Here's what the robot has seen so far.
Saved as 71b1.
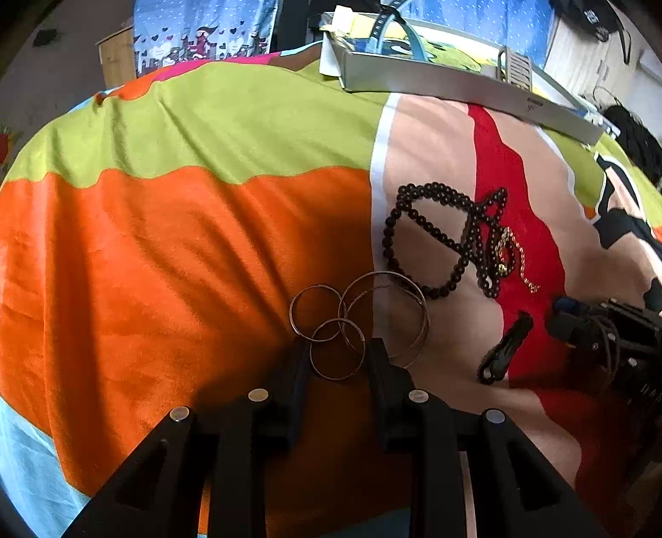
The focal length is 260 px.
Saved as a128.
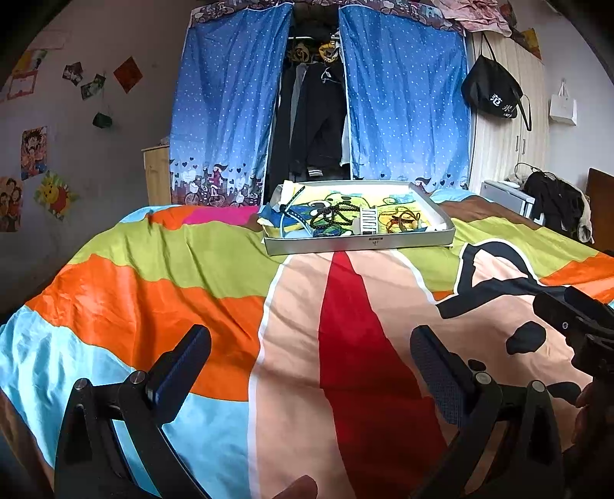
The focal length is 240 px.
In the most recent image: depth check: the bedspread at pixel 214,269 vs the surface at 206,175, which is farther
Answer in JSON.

{"result": "surface at 206,175"}

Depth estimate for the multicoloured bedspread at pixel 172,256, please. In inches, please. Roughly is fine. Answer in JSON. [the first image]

{"result_in": 4}

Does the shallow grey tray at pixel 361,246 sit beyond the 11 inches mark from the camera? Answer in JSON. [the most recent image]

{"result": true}

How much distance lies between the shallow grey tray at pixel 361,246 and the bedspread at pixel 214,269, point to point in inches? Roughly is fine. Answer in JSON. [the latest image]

{"result_in": 10}

